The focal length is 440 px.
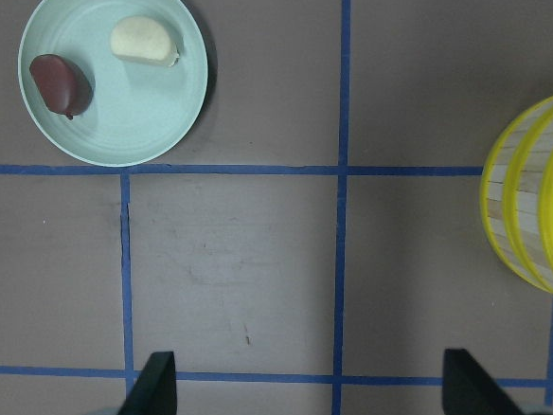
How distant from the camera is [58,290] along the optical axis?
1.654 ft

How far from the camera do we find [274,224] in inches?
19.21

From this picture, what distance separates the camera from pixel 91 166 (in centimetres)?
48.7

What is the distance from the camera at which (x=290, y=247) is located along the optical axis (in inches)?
19.31

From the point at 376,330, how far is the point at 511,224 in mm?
187

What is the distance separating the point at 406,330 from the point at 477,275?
0.099 metres

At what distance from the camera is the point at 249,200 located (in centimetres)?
48.6

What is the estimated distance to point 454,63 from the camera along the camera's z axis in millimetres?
462

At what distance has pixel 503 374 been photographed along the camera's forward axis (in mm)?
498

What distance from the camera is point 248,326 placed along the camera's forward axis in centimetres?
50.2

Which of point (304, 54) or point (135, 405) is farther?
point (304, 54)

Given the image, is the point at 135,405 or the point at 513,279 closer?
the point at 135,405

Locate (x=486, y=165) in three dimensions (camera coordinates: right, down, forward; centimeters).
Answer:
(22.2, -4.5, 46.4)

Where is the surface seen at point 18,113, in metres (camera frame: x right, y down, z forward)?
(-0.287, -0.105, 0.483)

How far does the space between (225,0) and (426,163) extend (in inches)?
10.91

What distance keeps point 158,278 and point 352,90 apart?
0.300 meters

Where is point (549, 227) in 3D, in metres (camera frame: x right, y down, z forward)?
(0.220, 0.016, 0.353)

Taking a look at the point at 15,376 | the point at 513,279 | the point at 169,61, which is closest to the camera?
the point at 169,61

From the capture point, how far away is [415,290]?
49.1 centimetres

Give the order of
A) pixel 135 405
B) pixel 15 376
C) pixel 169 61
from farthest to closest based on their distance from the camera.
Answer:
1. pixel 15 376
2. pixel 169 61
3. pixel 135 405

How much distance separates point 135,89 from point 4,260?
0.250 metres

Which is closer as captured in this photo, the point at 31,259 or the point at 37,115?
the point at 37,115

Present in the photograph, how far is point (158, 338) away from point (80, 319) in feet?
0.308
